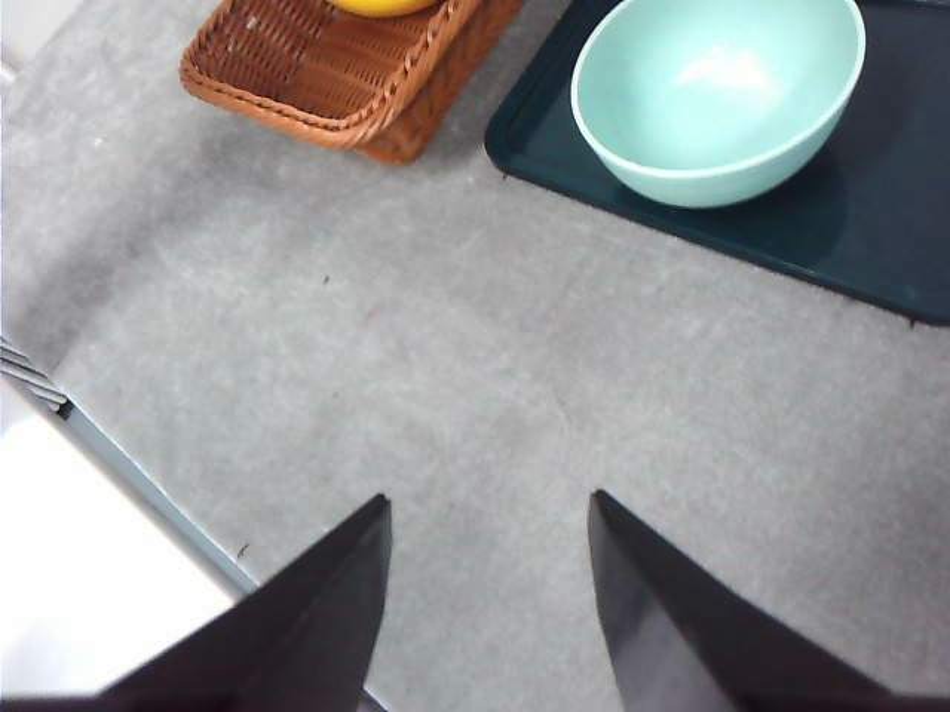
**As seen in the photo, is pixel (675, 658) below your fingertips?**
yes

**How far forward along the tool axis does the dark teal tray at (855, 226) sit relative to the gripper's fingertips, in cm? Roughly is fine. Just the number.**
19

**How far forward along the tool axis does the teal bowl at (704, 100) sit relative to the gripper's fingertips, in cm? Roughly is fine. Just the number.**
27

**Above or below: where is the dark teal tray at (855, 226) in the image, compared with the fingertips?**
above

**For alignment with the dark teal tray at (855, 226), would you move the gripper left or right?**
right

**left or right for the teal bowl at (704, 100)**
right

